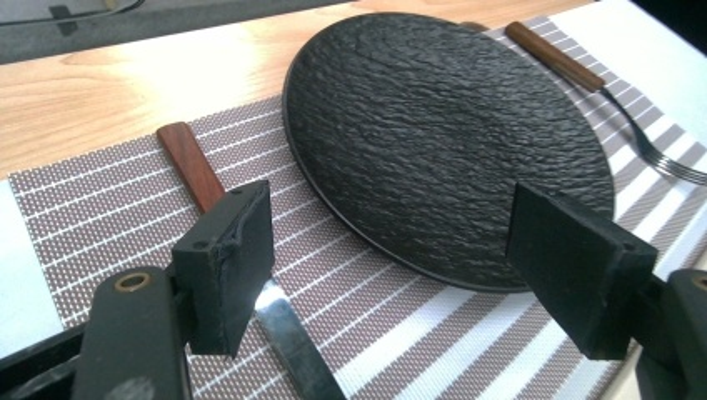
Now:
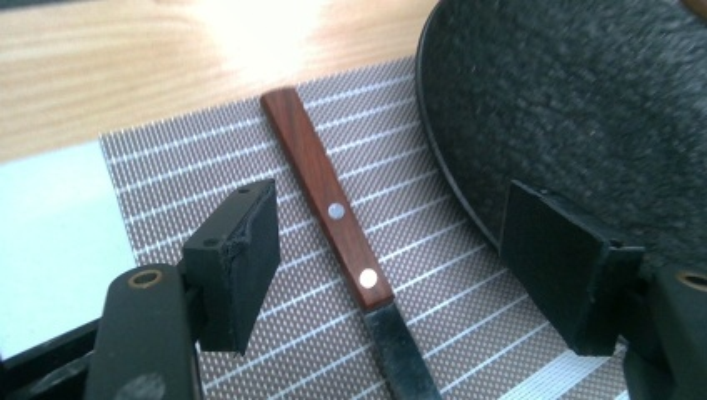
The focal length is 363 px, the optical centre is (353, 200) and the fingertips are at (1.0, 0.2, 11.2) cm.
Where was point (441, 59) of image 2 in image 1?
[305, 90]
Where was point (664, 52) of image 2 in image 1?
[490, 73]
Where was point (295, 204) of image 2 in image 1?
[190, 214]
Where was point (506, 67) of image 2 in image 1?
[363, 92]
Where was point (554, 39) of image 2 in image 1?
[403, 69]
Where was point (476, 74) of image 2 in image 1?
[337, 99]
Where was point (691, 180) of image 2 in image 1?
[516, 164]
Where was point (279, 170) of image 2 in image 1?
[175, 189]
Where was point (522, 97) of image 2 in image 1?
[378, 114]
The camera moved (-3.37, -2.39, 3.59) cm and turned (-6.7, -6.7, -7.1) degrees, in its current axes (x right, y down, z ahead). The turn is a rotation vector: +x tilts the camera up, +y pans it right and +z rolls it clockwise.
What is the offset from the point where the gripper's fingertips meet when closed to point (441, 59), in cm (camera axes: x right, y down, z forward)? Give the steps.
Same point in image 1: (305, 90)
Lens distortion: small
Without the rotation = (305, 90) rotated by (6.7, 6.7, 7.1) degrees = (364, 40)
Shift in x = 364 - 441 = -77 px
Pixels from centre = 364 - 353 = 11 px
Depth = (focal length · move right - pixels from centre · move ahead) / shift = (363 · (-3.37) - 11 · 3.59) / (-77) = (-1223.31 - 39.49) / (-77) = -1262.8 / (-77) = 16.4 cm
Right of the camera = (x - centre x) · depth / focal length = (441 - 353) · 16.4 / 363 = 4.0 cm
Down from the camera = (y - centre y) · depth / focal length = (59 - 200) · 16.4 / 363 = -6.4 cm
Offset = (right, down, depth) - fingertips = (4.0, -6.4, 16.4) - (1.0, 0.2, 11.2) = (3.0, -6.6, 5.2) cm
Is that point where the fingertips would close? no
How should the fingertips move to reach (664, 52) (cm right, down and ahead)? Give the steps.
Same point in image 1: (490, 73)
Lens distortion: small
Without the rotation = (490, 73) rotated by (6.7, 6.7, 7.1) degrees = (569, 37)
Shift in x = 569 - 664 = -95 px
Pixels from centre = 569 - 353 = 216 px
Depth = (focal length · move right - pixels from centre · move ahead) / shift = (363 · (-3.37) - 216 · 3.59) / (-95) = (-1223.31 - 775.44) / (-95) = -1998.75 / (-95) = 21.0 cm
Right of the camera ≈ 18.1 cm
Down from the camera ≈ -8.7 cm
Offset = (right, down, depth) - fingertips = (18.1, -8.7, 21.0) - (1.0, 0.2, 11.2) = (17.1, -8.9, 9.8) cm
Is that point where the fingertips would close? no
